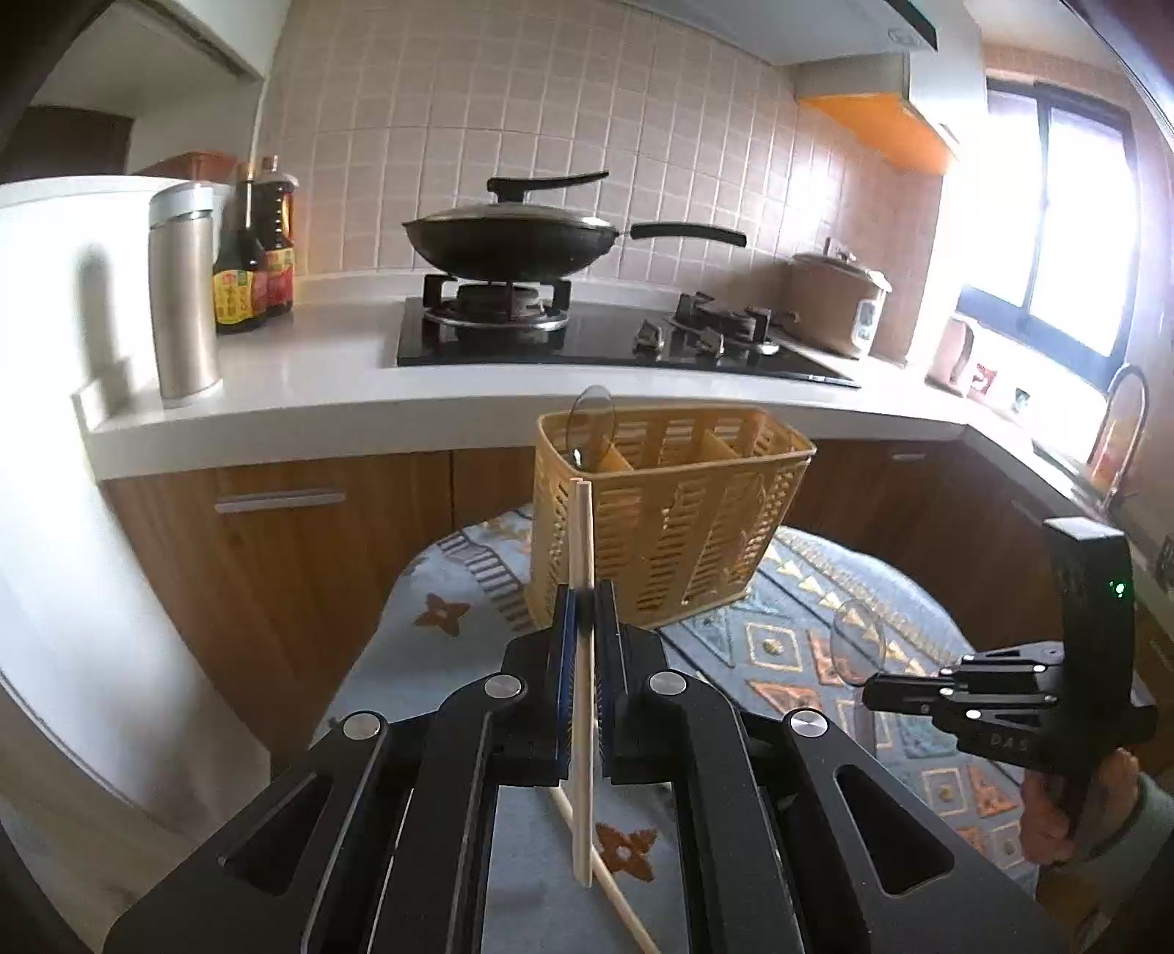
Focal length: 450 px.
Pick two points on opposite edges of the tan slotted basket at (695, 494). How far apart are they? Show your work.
Physical size ≈ 15.8 cm
Edge pixels: (669, 622), (671, 406)
Size in pixels = √((671 − 669)² + (622 − 406)²) = 216 px
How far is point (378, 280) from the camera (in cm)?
74.5
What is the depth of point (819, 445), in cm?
58.4
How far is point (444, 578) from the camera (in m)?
0.34
